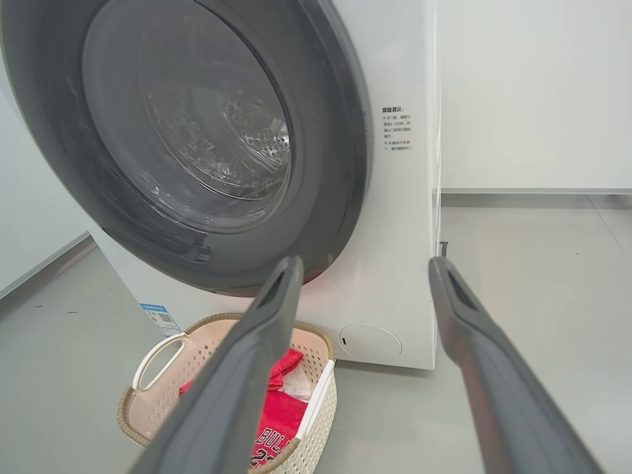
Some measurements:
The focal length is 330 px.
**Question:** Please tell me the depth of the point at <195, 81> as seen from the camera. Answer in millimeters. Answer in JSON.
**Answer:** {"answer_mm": 411}

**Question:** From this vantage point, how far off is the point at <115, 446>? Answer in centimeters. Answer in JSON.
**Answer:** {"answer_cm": 57.3}

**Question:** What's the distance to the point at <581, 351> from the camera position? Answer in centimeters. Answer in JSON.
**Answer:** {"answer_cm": 52.0}

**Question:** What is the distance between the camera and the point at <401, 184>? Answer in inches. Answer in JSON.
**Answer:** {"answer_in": 13.8}

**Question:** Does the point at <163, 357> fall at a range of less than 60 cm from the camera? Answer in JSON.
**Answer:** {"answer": false}

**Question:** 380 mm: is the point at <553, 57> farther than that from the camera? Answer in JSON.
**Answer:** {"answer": true}

